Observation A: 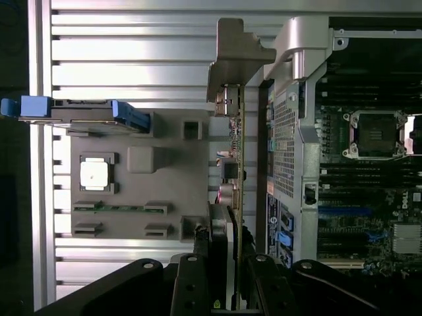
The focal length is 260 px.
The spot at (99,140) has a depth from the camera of 41 cm.
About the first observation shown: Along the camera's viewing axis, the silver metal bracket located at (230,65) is 11 cm out.
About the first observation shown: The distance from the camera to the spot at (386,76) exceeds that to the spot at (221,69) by 27 cm.
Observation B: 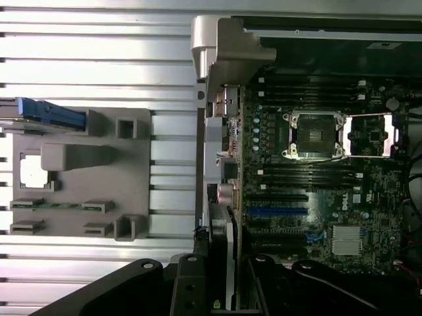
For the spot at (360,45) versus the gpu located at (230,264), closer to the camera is the gpu located at (230,264).
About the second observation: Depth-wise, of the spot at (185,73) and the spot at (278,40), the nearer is the spot at (278,40).
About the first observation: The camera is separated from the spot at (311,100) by 26 cm.
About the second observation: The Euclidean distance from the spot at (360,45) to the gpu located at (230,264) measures 26 cm.
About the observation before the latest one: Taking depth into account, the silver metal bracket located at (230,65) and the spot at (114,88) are 35 cm apart.
